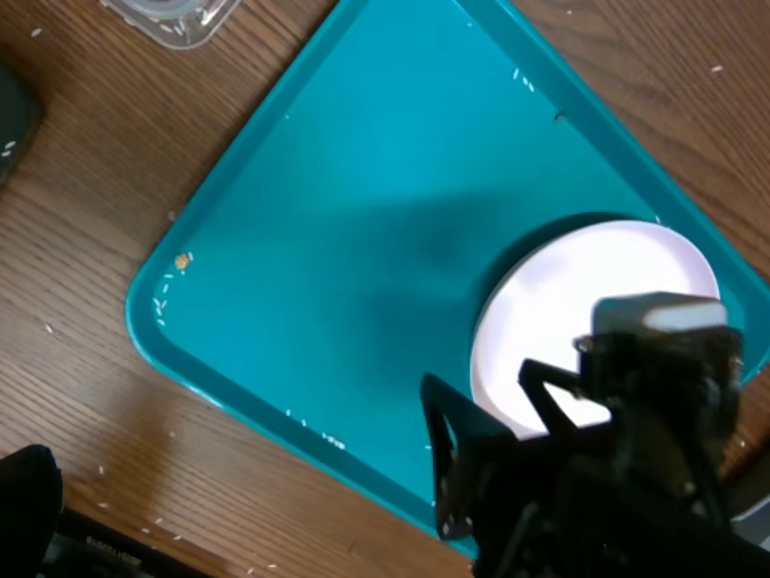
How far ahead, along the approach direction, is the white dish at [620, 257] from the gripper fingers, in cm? 26.6 cm
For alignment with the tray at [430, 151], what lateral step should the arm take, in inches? right: 3.0 in
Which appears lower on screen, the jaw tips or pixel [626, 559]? pixel [626, 559]
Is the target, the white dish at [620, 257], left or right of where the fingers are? right
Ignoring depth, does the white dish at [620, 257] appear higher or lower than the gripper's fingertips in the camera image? higher
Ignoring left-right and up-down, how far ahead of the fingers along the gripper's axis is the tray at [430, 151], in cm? 26.0 cm
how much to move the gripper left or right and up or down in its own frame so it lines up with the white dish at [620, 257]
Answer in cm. right: 21.7 cm, down: 6.7 cm
